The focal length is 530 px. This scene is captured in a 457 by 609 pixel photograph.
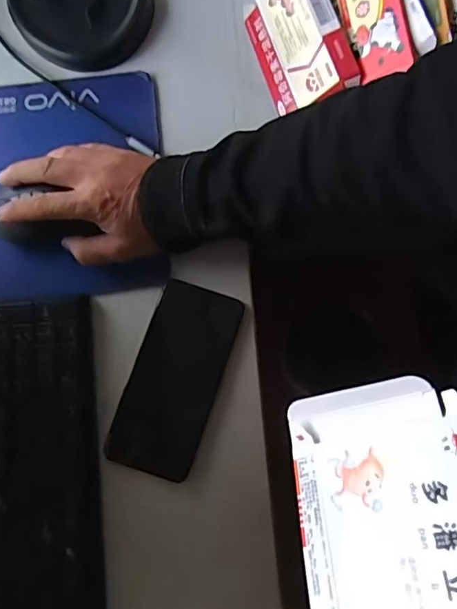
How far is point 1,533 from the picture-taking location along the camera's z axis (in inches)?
17.93

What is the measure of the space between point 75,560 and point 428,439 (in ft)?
1.072

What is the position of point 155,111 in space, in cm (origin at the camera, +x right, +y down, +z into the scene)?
(-6.7, -18.8, 49.8)

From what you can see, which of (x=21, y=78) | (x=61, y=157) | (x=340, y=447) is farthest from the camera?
(x=21, y=78)

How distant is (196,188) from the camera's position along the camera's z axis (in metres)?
0.403

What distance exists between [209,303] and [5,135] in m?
0.252

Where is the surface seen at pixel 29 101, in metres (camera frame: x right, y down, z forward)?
(-0.187, -0.198, 0.510)

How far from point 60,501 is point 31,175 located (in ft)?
0.874

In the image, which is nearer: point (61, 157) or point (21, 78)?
point (61, 157)

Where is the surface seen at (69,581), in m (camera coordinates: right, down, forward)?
(-0.119, 0.210, 0.452)

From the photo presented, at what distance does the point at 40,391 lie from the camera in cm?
46.9

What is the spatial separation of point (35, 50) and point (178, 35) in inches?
5.45

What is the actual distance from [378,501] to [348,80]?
34.2 cm

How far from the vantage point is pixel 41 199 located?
43.2 cm

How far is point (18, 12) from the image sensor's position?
50.5 cm

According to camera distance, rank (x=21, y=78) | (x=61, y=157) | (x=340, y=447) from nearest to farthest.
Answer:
(x=340, y=447)
(x=61, y=157)
(x=21, y=78)

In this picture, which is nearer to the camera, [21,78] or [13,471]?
[13,471]

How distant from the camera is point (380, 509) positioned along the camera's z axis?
0.247 m

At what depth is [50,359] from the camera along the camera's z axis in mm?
470

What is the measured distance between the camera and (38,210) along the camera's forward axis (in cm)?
43.3

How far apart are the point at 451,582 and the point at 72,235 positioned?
14.90 inches

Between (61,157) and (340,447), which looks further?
(61,157)

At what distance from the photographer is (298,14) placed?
0.454 meters
